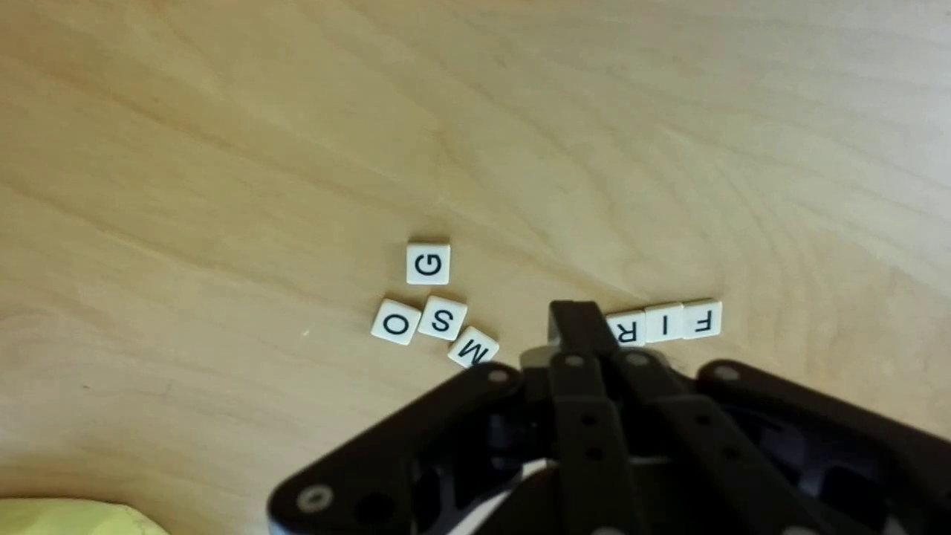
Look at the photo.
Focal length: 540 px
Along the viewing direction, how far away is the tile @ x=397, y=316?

24.6 cm.

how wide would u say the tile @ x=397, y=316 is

1.9 cm.

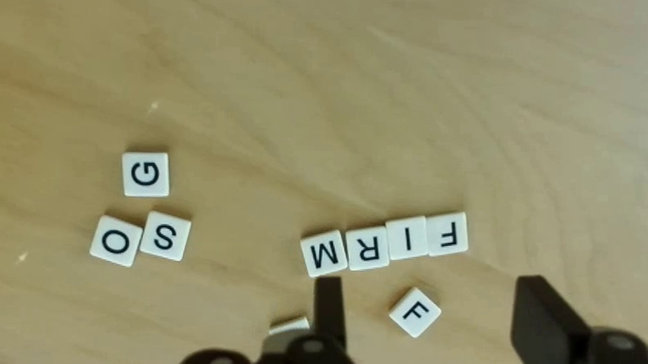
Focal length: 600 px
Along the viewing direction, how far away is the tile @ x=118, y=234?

26.2 cm.

